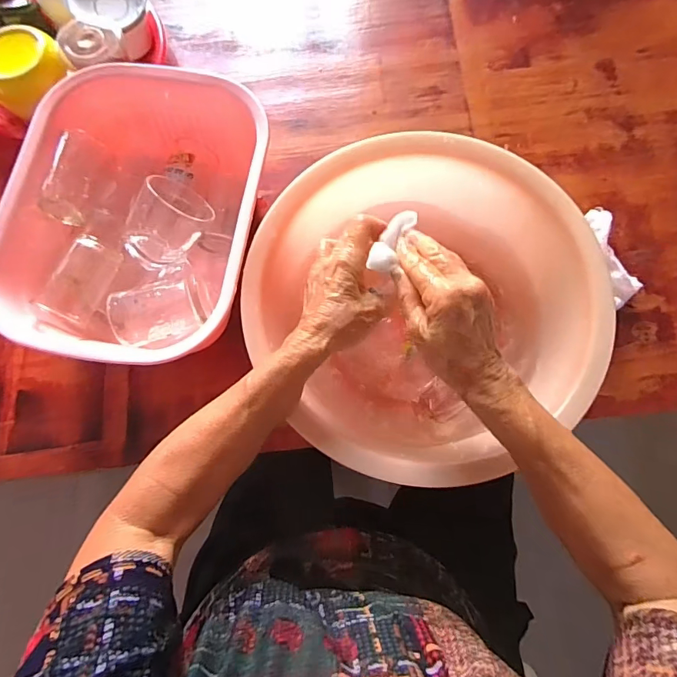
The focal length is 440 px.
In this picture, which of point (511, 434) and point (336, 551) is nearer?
point (511, 434)

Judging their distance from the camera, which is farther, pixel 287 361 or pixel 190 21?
pixel 190 21

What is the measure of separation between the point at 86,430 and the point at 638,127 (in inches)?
29.70

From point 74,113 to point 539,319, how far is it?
0.527 m

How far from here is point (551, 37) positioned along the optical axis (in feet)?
1.950

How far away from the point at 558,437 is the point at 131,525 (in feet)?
0.983

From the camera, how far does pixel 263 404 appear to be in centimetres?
33.9

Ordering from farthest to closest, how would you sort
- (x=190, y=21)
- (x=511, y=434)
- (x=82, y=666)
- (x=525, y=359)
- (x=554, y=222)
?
(x=190, y=21) → (x=525, y=359) → (x=554, y=222) → (x=511, y=434) → (x=82, y=666)

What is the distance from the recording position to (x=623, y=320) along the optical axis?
497 millimetres

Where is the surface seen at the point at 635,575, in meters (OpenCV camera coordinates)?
(0.191, 0.152, 0.285)

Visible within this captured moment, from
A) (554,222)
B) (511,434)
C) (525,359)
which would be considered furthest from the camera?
(525,359)

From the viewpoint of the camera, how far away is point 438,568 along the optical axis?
18.84 inches

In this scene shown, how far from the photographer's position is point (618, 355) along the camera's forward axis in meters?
0.490

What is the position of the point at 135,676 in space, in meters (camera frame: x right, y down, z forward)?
(-0.104, 0.172, 0.225)

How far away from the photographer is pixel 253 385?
33.6 cm

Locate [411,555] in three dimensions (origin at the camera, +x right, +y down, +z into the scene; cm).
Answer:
(8.0, 23.6, 48.2)

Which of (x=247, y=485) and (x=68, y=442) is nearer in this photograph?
(x=68, y=442)

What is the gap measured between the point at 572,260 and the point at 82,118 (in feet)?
1.693

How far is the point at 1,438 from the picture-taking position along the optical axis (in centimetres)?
48.1

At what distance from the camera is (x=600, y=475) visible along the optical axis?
30.5 cm

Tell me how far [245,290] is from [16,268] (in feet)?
0.758

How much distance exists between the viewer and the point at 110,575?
265 millimetres

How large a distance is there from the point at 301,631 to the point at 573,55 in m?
0.726
